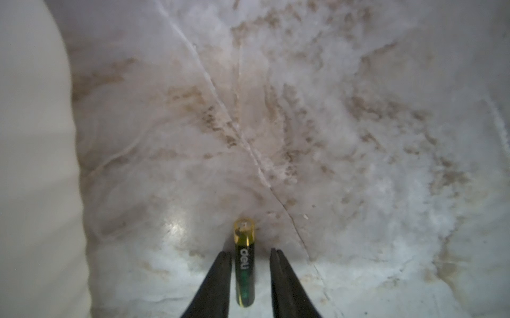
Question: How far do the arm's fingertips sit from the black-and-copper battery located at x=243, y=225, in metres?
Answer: 0.021 m

